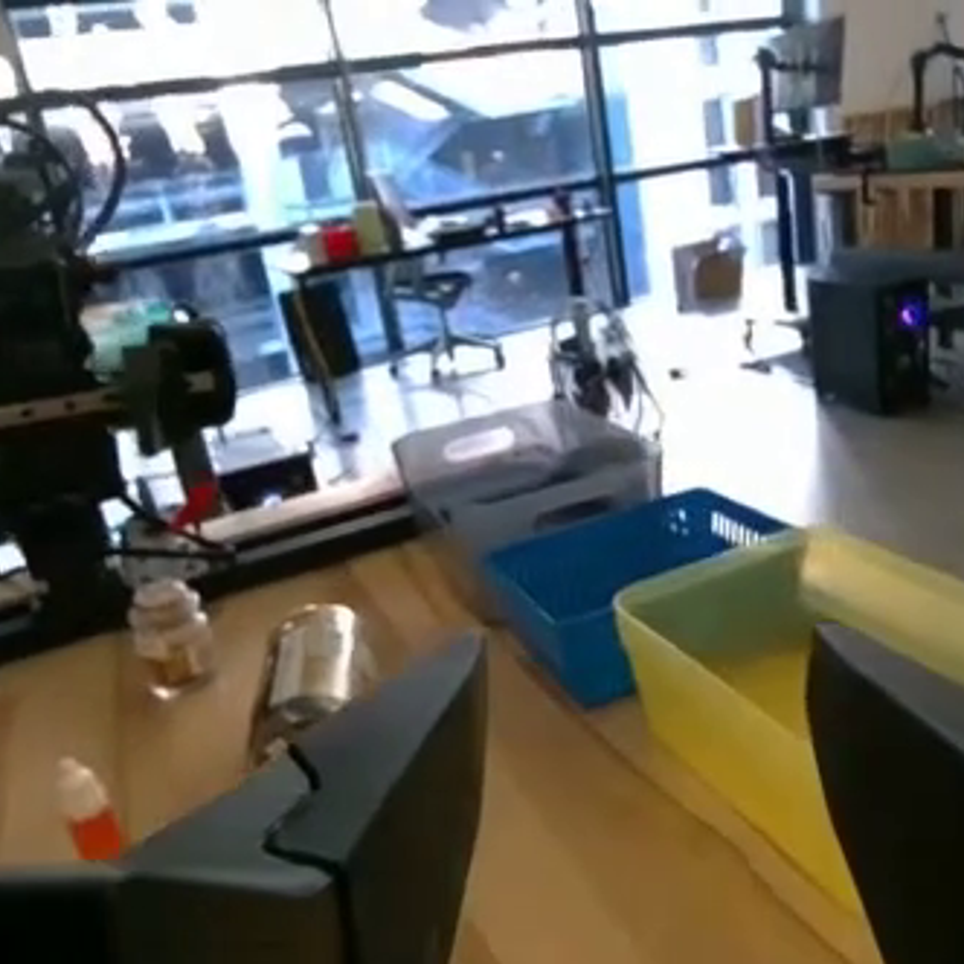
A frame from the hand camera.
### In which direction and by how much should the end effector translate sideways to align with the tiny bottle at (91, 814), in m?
0.226 m to the left, approximately.

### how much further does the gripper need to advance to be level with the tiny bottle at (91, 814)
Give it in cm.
The tiny bottle at (91, 814) is 24.6 cm ahead.

